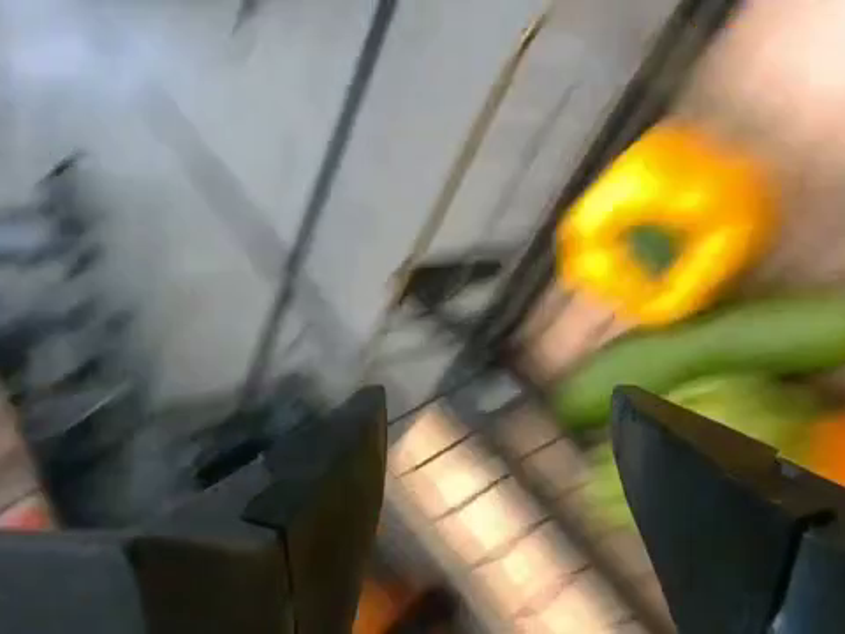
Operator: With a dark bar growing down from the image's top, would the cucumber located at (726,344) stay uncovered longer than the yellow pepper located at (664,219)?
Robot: Yes
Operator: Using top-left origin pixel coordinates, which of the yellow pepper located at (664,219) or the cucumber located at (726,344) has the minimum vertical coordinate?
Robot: The yellow pepper
